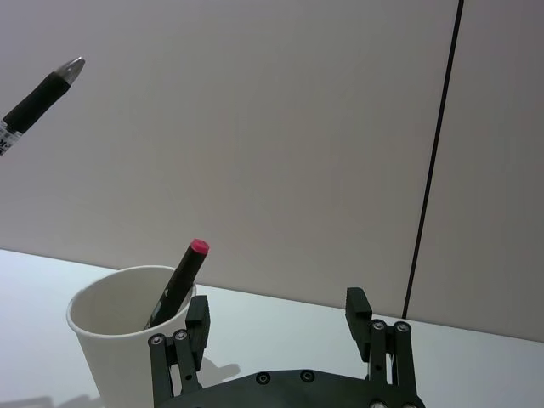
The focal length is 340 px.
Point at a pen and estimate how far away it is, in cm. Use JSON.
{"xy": [180, 284], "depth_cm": 25.7}
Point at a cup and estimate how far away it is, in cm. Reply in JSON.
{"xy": [108, 314], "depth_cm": 27.1}
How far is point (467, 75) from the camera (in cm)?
29.2
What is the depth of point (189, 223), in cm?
43.4
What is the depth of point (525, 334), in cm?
36.2
